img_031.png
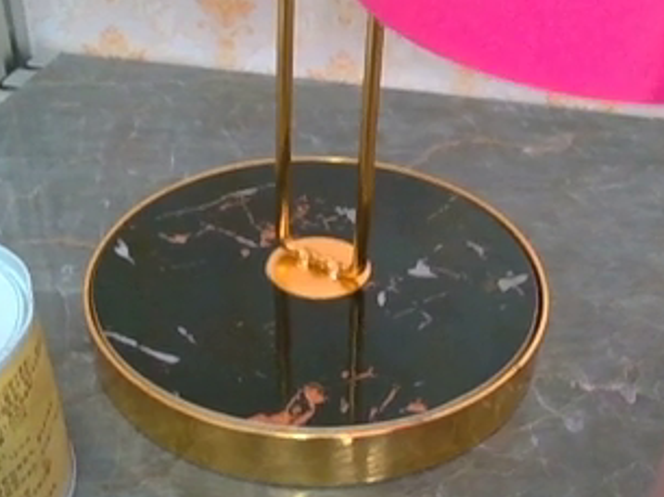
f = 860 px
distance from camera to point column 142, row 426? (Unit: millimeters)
Around 251 millimeters

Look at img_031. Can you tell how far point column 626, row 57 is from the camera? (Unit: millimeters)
Around 122 millimeters

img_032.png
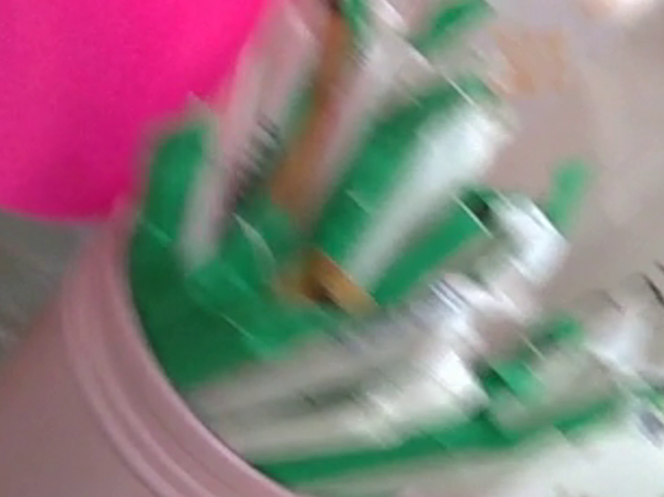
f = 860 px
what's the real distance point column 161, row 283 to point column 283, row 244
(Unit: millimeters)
Around 39 millimeters

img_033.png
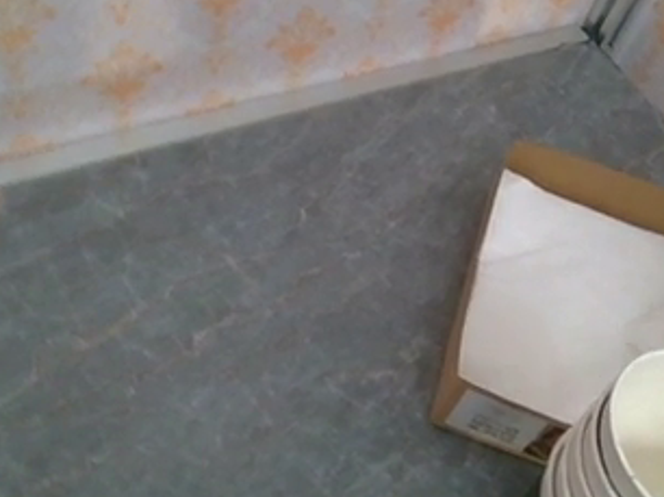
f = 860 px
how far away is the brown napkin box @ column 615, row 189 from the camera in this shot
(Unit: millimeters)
Around 615 millimeters

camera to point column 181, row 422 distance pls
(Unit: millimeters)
Around 497 millimeters

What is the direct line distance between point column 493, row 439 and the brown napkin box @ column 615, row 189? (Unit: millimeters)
Around 218 millimeters

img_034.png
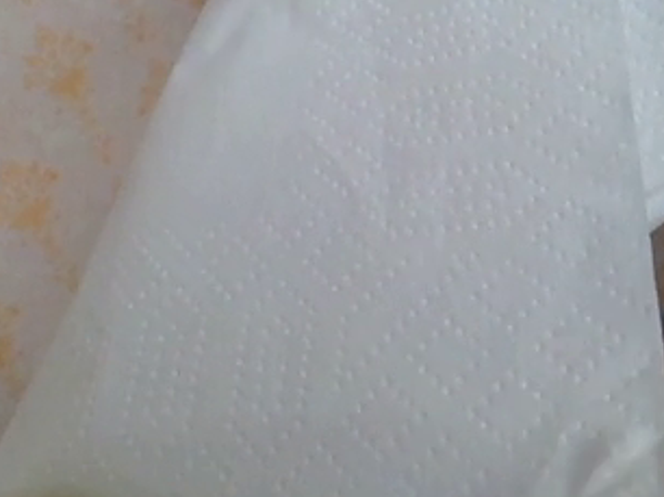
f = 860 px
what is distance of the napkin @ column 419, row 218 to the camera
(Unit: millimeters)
Around 86 millimeters

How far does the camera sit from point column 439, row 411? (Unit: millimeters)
Around 76 millimeters

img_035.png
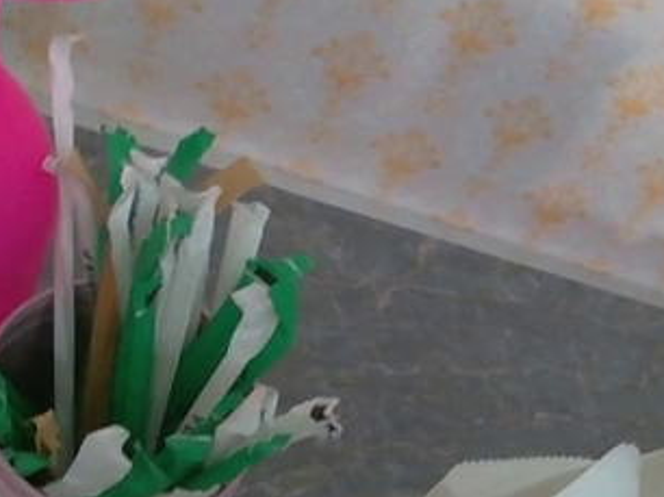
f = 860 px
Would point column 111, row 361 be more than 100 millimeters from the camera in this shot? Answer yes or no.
Yes

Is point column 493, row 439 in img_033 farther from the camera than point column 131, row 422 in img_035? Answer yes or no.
Yes

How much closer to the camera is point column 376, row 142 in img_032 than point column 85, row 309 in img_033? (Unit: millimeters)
322 millimeters

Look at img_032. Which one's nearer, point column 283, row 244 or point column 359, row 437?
Point column 359, row 437

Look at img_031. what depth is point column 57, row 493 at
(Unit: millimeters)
Around 226 millimeters

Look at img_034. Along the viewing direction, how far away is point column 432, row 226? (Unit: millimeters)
Around 85 millimeters

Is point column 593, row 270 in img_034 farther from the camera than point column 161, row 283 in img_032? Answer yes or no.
No

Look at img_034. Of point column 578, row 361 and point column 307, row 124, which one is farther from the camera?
Point column 307, row 124

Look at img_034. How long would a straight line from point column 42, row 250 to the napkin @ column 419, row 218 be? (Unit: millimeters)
Around 547 millimeters

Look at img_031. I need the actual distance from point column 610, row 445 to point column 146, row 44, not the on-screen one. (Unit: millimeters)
Around 382 millimeters

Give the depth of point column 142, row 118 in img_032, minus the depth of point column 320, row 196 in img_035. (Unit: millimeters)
-497 millimeters

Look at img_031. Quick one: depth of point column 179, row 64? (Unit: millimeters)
Around 481 millimeters

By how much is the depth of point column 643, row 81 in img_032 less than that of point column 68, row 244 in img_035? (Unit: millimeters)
62 millimeters

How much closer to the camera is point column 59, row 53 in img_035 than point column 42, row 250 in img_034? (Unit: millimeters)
278 millimeters

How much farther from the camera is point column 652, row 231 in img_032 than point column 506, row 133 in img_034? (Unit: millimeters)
149 millimeters

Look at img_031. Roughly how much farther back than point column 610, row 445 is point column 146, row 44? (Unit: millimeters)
Around 270 millimeters

